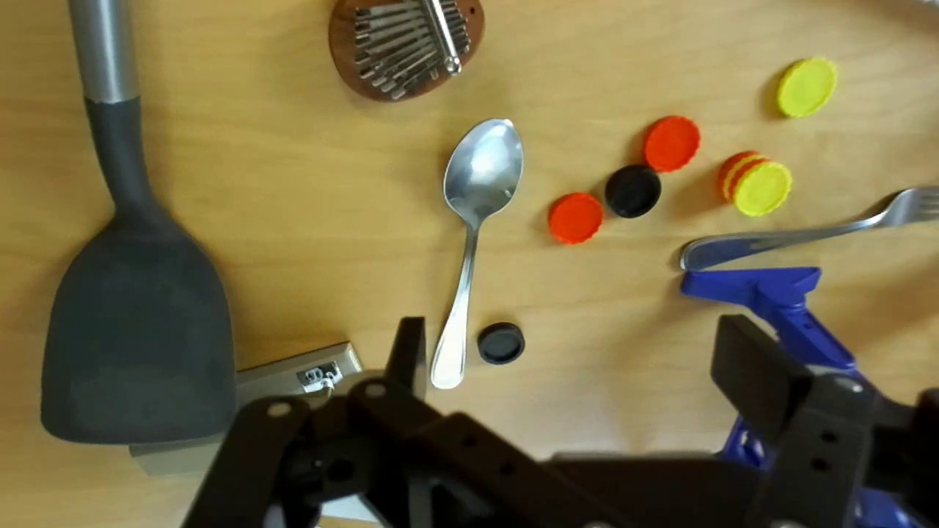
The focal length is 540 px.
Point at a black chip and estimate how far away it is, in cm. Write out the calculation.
Position in the image: (502, 344)
Edges: (478, 350), (523, 335)
Span in pixels = √((523 - 478)² + (350 - 335)²) = 47 px
Real span ≈ 3.2 cm
Distance from the camera = focal length · real span / span in pixels = 540 · 3.2 / 47 = 36.8 cm
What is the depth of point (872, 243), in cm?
36.9
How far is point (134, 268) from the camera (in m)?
0.278
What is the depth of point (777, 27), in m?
0.274
